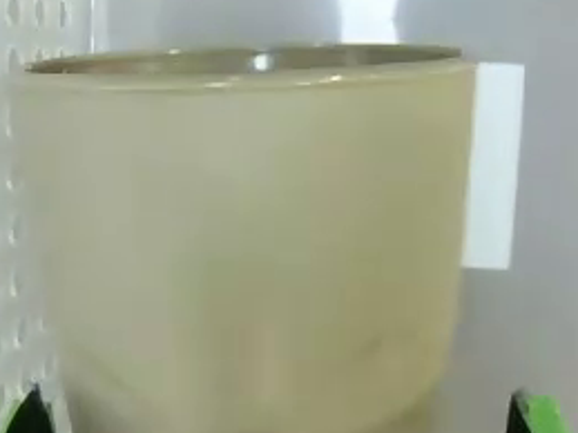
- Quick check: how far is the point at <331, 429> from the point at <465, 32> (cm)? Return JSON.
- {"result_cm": 12.1}
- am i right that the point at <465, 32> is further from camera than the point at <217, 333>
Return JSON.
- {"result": true}
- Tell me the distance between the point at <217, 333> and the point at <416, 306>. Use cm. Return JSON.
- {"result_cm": 3.1}
